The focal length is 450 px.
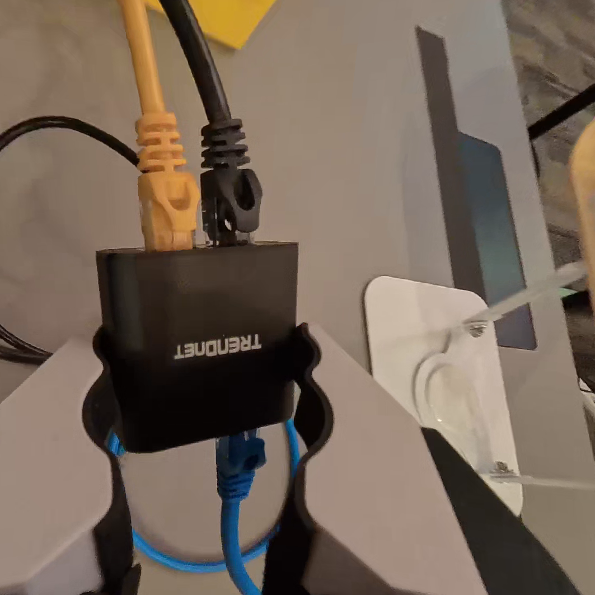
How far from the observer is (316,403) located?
10.1cm

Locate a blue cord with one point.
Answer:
(237, 486)

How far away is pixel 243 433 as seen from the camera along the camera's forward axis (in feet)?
0.412

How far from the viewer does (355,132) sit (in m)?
0.500

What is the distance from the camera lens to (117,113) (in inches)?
13.65

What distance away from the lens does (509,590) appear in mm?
64

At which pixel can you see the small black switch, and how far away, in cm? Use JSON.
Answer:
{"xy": [193, 300], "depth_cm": 10.8}

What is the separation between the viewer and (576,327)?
203.7 cm

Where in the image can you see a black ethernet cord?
(231, 189)

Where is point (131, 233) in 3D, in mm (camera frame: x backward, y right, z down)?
(-319, -122, -45)

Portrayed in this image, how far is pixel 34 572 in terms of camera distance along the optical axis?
5.2 centimetres

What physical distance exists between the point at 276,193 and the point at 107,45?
175 mm

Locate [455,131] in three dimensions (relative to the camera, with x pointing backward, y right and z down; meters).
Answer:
(-0.602, 0.170, -0.182)

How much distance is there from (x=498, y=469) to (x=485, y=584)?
0.401 meters

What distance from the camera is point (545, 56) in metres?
2.643

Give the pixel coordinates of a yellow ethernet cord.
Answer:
(164, 201)
